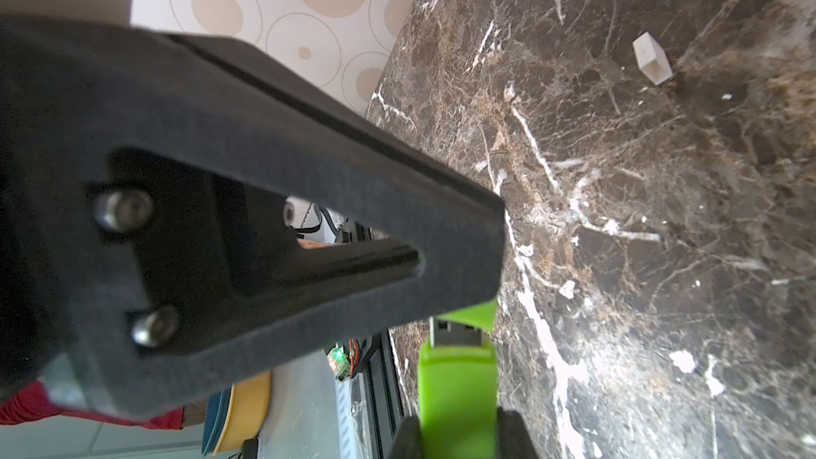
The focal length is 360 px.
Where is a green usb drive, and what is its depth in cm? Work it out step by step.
Location: (458, 386)
Edge pixels: (418, 402), (496, 402)
Span in pixels = 496 − 418 = 78 px
Physical span ≈ 1.8 cm
Depth = focal length × physical span / span in pixels = 360 × 1.8 / 78 = 8.3 cm
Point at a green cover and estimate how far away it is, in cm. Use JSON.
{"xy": [474, 318], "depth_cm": 7.7}
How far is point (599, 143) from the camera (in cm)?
20.2
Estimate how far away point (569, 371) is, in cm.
18.9
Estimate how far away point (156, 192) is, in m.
0.062
